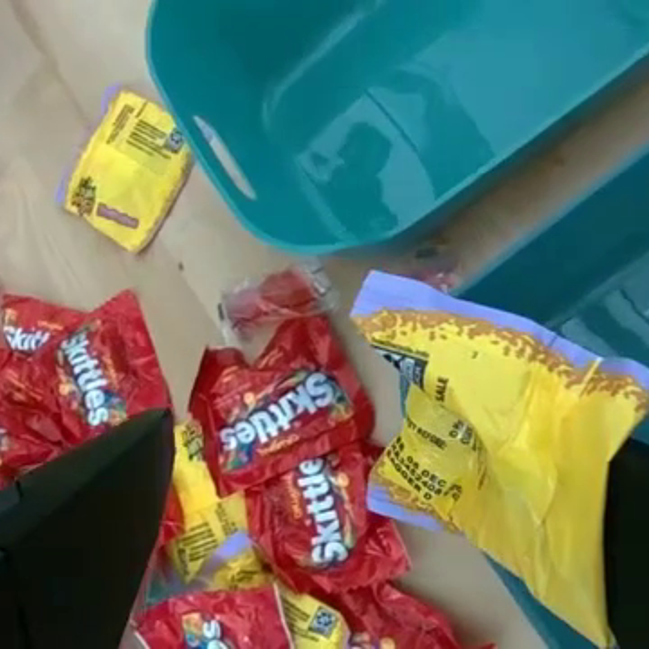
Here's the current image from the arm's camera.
1. gap between jaw tips and the yellow packet @ (502, 460)?
2.6 centimetres.
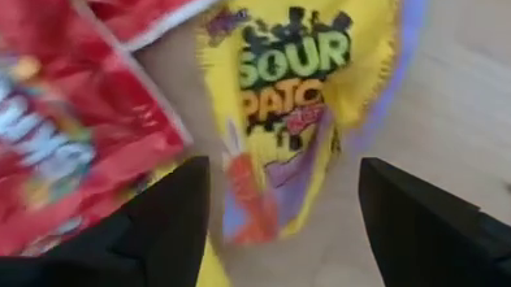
2. gap between jaw tips and the yellow packet @ (304, 101)?
2.1 centimetres.
